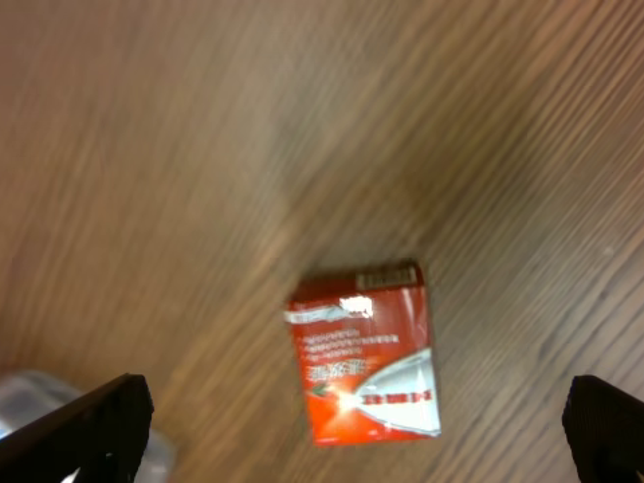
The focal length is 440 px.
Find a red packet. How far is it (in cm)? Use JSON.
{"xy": [357, 315], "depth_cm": 22.1}
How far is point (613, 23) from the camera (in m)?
0.210
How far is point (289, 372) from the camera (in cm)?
26.6
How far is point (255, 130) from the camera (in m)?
0.233
